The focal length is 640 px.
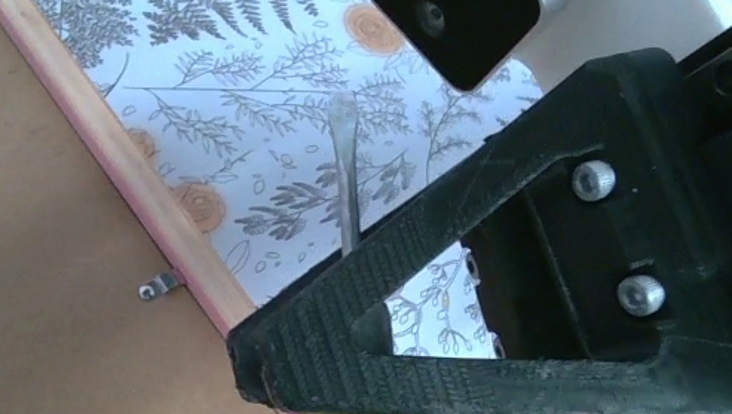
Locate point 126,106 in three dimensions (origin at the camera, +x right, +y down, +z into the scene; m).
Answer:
(-0.114, -0.048, 0.302)

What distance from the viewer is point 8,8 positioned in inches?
11.10

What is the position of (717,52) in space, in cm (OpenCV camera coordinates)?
(6.2, -2.7, 12.1)

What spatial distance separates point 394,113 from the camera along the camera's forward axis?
371mm

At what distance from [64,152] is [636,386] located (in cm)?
24.1

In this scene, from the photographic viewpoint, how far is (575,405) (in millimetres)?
103

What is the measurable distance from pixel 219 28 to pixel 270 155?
8.1cm

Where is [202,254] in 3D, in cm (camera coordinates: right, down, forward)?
(-6.7, 2.0, 25.9)

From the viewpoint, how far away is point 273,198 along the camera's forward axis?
310mm

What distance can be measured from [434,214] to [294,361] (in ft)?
0.11

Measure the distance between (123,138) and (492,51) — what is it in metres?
0.17

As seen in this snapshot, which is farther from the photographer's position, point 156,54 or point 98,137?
point 156,54

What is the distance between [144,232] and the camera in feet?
0.86

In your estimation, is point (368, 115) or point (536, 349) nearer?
point (536, 349)

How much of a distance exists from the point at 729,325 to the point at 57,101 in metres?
0.26

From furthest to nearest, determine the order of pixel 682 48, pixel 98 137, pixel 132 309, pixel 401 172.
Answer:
pixel 401 172
pixel 98 137
pixel 132 309
pixel 682 48

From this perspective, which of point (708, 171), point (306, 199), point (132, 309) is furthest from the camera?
point (306, 199)

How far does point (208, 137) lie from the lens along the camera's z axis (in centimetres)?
31.2

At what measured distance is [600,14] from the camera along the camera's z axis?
0.491ft

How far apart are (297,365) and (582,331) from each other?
5.5cm

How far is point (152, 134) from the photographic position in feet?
0.98

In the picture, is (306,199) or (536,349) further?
(306,199)

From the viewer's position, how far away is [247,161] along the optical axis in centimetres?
31.5
